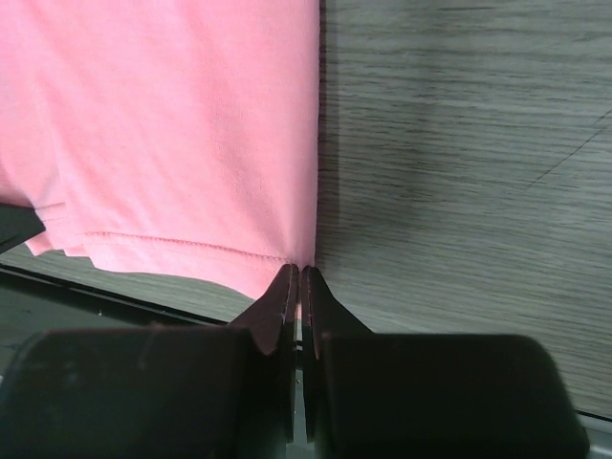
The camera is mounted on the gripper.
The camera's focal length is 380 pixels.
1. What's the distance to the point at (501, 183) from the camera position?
Around 0.119 m
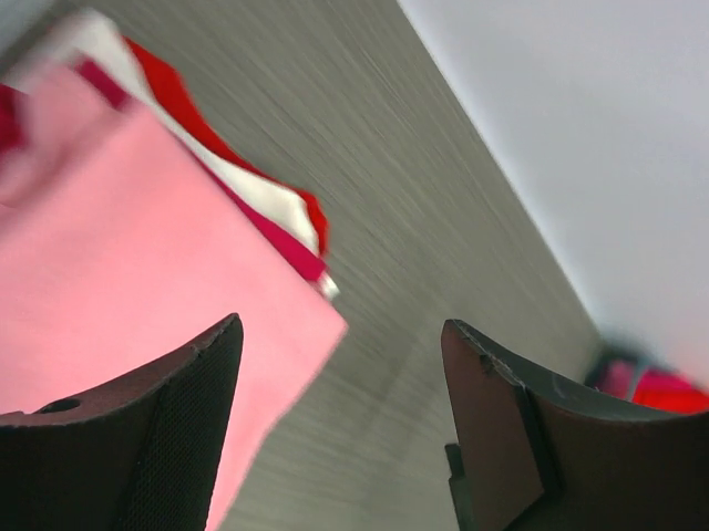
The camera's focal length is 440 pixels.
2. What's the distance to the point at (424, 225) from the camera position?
Around 0.478 m
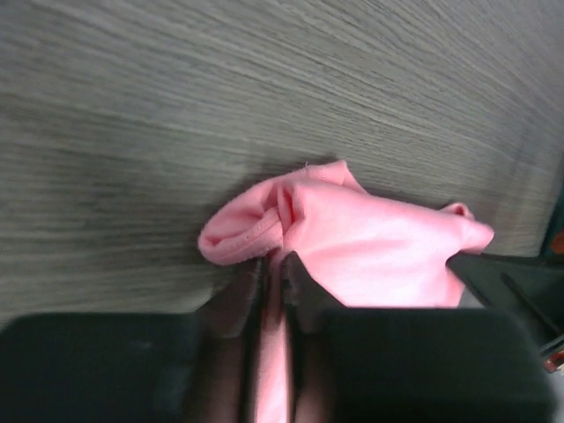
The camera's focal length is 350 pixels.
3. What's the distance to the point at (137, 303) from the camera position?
Around 0.124 m
